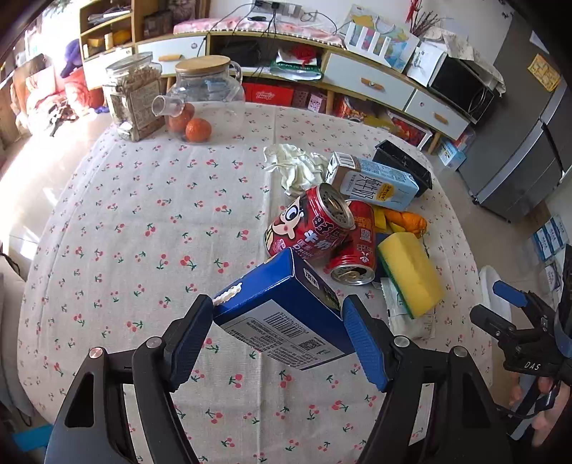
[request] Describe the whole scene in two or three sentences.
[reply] Black robot gripper fingers hold a dark blue box with a barcode above a table covered by a white cloth with a small red pattern. On the table are two red cans, several other packages, a crumpled white cloth or paper, and a couple of clear containers near the far edge. Behind it are a counter with white drawers and assorted clutter, and part of another black robot gripper shows at the right.
[request] ok so the spot at pixel (463, 193) and the point at (143, 221), which one is further away from the camera in this shot
Reply in plain English.
[reply] Looks like the spot at pixel (463, 193).
[request] Can you measure the spot at pixel (423, 278) to the spot at pixel (372, 91)? Use m. Reply in plain English.
[reply] roughly 1.025 m
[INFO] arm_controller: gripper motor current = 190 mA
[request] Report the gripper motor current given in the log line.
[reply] 190 mA
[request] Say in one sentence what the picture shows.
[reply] A robot gripper is holding a dark blue box over a cluttered table with cans, packages and clear containers on a patterned tablecloth.
[request] For the spot at pixel (307, 232) and the dark-blue cardboard carton at (282, 307), whose distance to the camera is larger? Reply in plain English.
[reply] That's the spot at pixel (307, 232).
